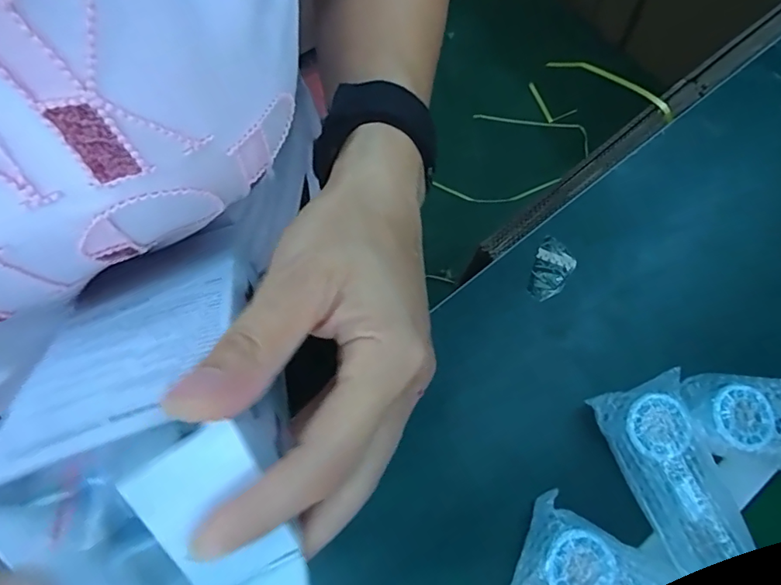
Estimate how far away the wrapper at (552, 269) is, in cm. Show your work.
Opposite edges: (564, 245), (533, 296)
True size ≈ 6.7 cm
Size in the image = sqrt((564 - 533)^2 + (296 - 245)^2) = 60 px
Focal length ≈ 500 px
Depth = focal length * true size / size in the image = 500 * 6.7 / 60 = 55.8 cm
